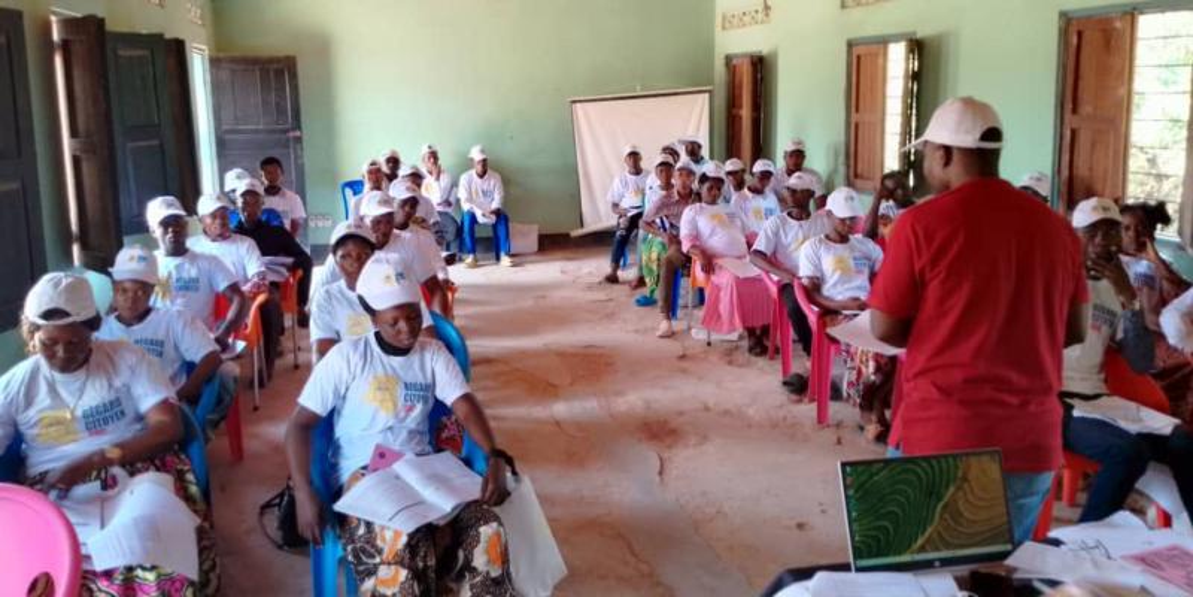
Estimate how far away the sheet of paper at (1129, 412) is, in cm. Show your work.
Edge pixels: (1064, 399), (1172, 431)
Actual size ≈ 39.2 cm
Size in pixels = √((1172 − 1064)² + (431 − 399)²) = 113 px
Focal length ≈ 1040 px
Distance = focal length × actual size / size in pixels = 1040 × 39.2 / 113 = 360.8 cm
